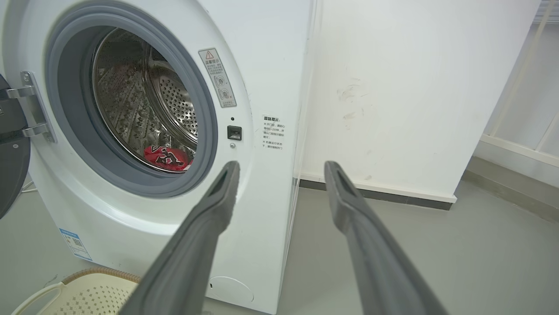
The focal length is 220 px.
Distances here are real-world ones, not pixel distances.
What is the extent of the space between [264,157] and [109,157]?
37.8cm

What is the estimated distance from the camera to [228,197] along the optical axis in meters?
0.090

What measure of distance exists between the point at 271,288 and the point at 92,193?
1.508ft

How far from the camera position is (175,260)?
0.064m

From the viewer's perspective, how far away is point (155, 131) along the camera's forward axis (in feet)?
2.103

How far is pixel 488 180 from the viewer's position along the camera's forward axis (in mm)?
1127

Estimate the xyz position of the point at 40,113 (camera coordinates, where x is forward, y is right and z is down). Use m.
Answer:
(0.409, -0.475, -0.083)

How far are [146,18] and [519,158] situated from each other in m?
1.800

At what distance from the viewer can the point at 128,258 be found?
0.540 m

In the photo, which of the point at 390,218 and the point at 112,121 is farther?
the point at 390,218

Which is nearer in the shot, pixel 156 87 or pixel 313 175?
pixel 156 87

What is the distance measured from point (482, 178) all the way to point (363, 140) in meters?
0.823

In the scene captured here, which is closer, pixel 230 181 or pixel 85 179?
pixel 230 181

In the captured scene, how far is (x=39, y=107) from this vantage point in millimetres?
404

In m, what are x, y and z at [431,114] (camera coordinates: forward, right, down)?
(0.822, 0.590, -0.155)

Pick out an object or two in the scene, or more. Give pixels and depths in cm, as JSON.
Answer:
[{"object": "white ledge", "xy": [516, 149], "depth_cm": 115.1}]

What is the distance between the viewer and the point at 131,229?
481mm

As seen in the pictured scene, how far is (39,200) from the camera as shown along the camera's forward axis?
2.755 ft
